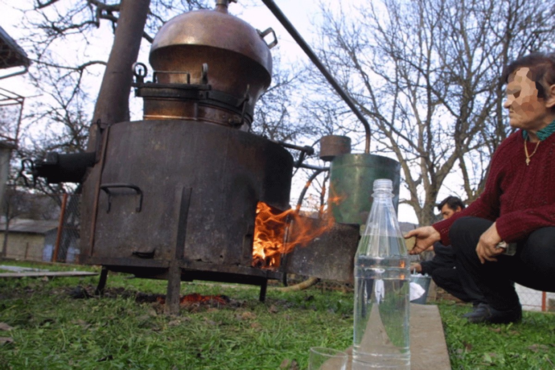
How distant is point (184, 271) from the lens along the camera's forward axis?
382 centimetres

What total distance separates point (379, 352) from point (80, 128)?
20599mm

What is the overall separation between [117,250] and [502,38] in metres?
10.8

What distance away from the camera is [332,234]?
4.02 metres

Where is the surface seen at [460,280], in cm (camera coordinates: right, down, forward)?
(177, 92, 443)

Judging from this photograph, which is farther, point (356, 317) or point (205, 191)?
point (205, 191)

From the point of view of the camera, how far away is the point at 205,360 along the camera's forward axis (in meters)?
2.07

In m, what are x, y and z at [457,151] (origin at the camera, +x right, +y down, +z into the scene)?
(4.98, -0.93, 12.69)

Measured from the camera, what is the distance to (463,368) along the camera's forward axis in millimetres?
2076

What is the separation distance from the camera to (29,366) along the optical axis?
70.4 inches

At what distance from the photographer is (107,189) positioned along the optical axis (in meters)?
3.72

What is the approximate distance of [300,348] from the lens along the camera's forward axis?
91.7 inches

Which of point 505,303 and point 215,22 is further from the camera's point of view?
point 215,22

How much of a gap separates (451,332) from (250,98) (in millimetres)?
2678

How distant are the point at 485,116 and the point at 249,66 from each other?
907 cm

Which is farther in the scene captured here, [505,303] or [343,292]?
[343,292]

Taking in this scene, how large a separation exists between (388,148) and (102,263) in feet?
48.4

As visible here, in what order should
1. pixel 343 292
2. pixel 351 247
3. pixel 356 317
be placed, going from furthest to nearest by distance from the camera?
pixel 343 292 → pixel 351 247 → pixel 356 317

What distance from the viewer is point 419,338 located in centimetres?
238

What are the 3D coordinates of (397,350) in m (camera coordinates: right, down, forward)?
(0.50, 0.69, 1.91)

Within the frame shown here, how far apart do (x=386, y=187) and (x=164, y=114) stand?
2.60 meters

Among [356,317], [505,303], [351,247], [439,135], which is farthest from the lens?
[439,135]

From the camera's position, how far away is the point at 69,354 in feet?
6.63
